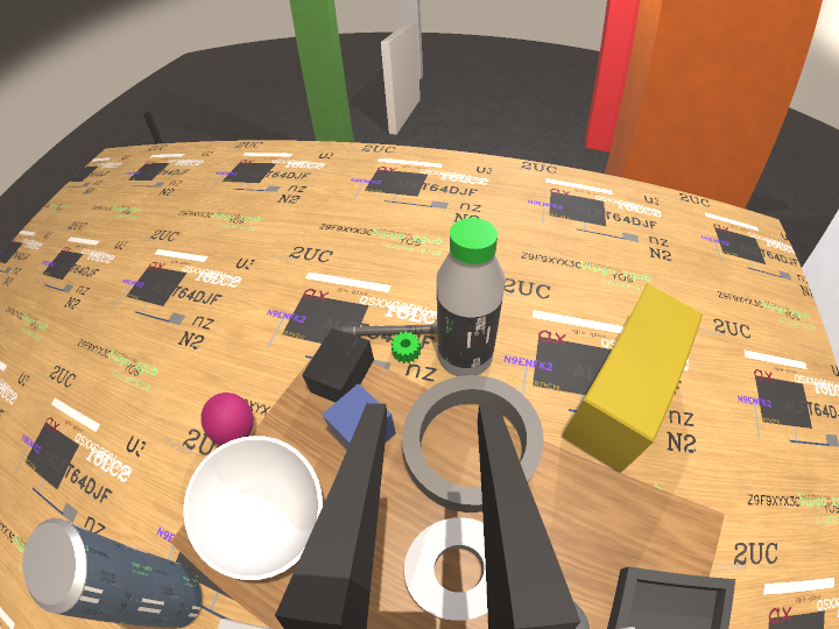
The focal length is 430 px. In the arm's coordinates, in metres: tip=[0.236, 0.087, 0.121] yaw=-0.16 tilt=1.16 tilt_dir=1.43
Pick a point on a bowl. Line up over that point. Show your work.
Bowl: at (252, 507)
Spot straight below the gripper: (436, 513)
Error right in the image ≈ -0.135 m
Error up in the image ≈ -0.008 m
Image right, in the arm's axes = (cos(yaw), sin(yaw)) = (cos(-0.16), sin(-0.16)) = (0.987, -0.159)
Image up, in the arm's axes = (-sin(yaw), cos(yaw)) = (0.159, 0.987)
Move = error right × image right + error up × image up = -0.135 × (0.987, -0.159) + (-0.008) × (0.159, 0.987) = (-0.135, 0.014) m
Target = tip + move = (0.236, 0.087) + (-0.135, 0.014) = (0.101, 0.101) m
Length of the move = √((-0.135)² + 0.014²) = 0.136 m
Lined up already (within 0.02 m)? 0.136 ≥ 0.02, so no
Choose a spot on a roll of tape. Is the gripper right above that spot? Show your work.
Roll of tape: at (424, 569)
Spot straight below the gripper: (436, 513)
Error right in the image ≈ -0.005 m
Error up in the image ≈ -0.042 m
Image right, in the arm's axes = (cos(yaw), sin(yaw)) = (cos(-0.16), sin(-0.16)) = (0.987, -0.159)
Image up, in the arm's axes = (-sin(yaw), cos(yaw)) = (0.159, 0.987)
Move = error right × image right + error up × image up = -0.005 × (0.987, -0.159) + (-0.042) × (0.159, 0.987) = (-0.012, -0.041) m
Target = tip + move = (0.236, 0.087) + (-0.012, -0.041) = (0.224, 0.046) m
Length of the move = √((-0.012)² + (-0.041)²) = 0.043 m
Lined up (within 0.02 m)? 0.043 ≥ 0.02, so no
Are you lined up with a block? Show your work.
Block: at (351, 414)
Spot straight below the gripper: (436, 513)
Error right in the image ≈ -0.059 m
Error up in the image ≈ 0.060 m
Image right, in the arm's axes = (cos(yaw), sin(yaw)) = (cos(-0.16), sin(-0.16)) = (0.987, -0.159)
Image up, in the arm's axes = (-sin(yaw), cos(yaw)) = (0.159, 0.987)
Move = error right × image right + error up × image up = -0.059 × (0.987, -0.159) + 0.060 × (0.159, 0.987) = (-0.049, 0.069) m
Target = tip + move = (0.236, 0.087) + (-0.049, 0.069) = (0.187, 0.156) m
Length of the move = √((-0.049)² + 0.069²) = 0.085 m
Lined up (within 0.02 m)? 0.085 ≥ 0.02, so no
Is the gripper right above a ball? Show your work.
Ball: at (226, 418)
Spot straight below the gripper: (436, 513)
Error right in the image ≈ -0.154 m
Error up in the image ≈ 0.049 m
Image right, in the arm's axes = (cos(yaw), sin(yaw)) = (cos(-0.16), sin(-0.16)) = (0.987, -0.159)
Image up, in the arm's axes = (-sin(yaw), cos(yaw)) = (0.159, 0.987)
Move = error right × image right + error up × image up = -0.154 × (0.987, -0.159) + 0.049 × (0.159, 0.987) = (-0.144, 0.073) m
Target = tip + move = (0.236, 0.087) + (-0.144, 0.073) = (0.092, 0.160) m
Length of the move = √((-0.144)² + 0.073²) = 0.161 m
Lined up (within 0.02 m)? 0.161 ≥ 0.02, so no
